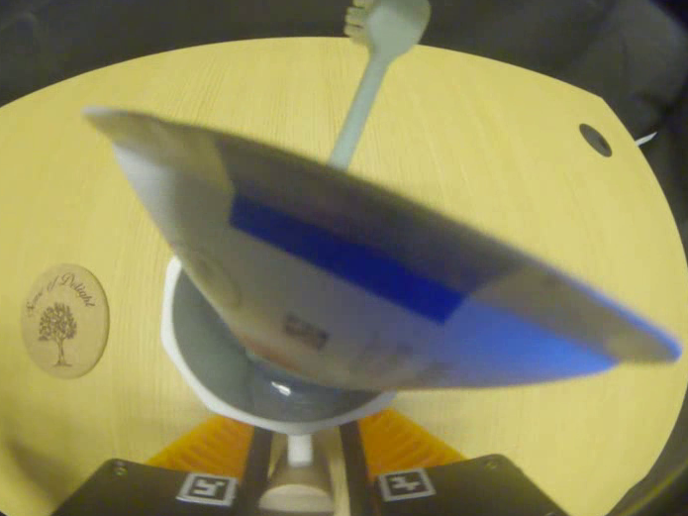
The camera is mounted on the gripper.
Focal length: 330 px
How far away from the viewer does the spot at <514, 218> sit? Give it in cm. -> 21.2 centimetres.
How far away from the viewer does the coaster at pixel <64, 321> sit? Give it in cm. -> 14.7 centimetres.
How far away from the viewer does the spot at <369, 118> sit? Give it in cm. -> 23.7 centimetres.
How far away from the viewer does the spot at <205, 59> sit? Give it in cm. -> 26.2 centimetres.
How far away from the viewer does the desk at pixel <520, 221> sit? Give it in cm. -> 21.1 centimetres.
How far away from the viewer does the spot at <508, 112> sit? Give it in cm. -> 26.0 centimetres.
